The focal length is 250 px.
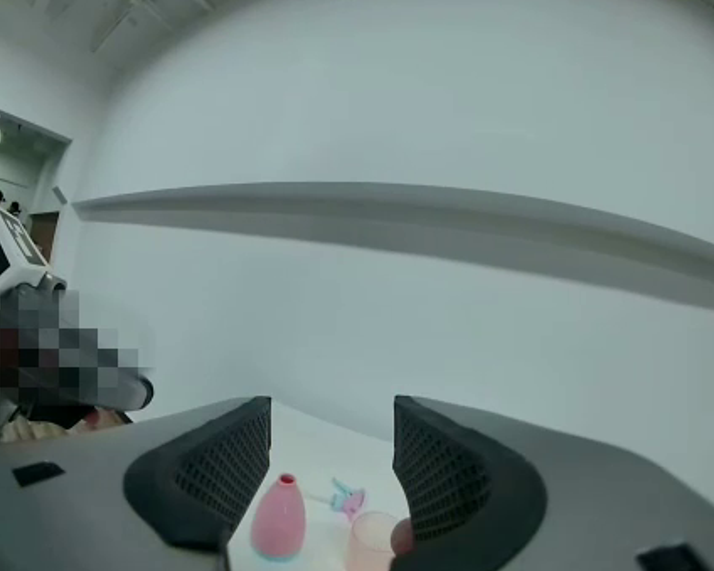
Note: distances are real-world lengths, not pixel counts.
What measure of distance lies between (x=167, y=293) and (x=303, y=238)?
844mm

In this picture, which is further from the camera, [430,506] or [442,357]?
[442,357]

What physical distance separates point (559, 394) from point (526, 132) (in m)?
0.727

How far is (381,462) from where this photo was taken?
0.588 metres

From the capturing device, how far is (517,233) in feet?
2.245

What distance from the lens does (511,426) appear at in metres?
0.073

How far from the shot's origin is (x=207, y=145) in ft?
3.007

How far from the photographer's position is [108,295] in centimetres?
136.3

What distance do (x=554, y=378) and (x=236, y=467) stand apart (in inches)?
32.95

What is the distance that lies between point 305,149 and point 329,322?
57.3cm

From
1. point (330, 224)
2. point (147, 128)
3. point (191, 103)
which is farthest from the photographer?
point (147, 128)

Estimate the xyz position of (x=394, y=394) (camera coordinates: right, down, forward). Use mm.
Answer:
(118, 332, 748)

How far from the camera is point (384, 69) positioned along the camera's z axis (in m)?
0.698

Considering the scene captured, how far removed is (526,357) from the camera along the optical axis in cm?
65.1

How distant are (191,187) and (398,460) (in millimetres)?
1225

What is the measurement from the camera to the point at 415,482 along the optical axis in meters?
0.093

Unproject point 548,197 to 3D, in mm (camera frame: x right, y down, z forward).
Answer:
(473, -209, 538)

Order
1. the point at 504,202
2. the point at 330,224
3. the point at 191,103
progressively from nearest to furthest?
the point at 504,202 < the point at 330,224 < the point at 191,103

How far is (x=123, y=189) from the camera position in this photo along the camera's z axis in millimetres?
1165

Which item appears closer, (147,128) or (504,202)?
(504,202)

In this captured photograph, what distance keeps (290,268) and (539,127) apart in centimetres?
89.3

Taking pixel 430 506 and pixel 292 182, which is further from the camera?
pixel 292 182

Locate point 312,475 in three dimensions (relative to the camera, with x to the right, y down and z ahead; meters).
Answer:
(-0.090, 0.420, 0.486)
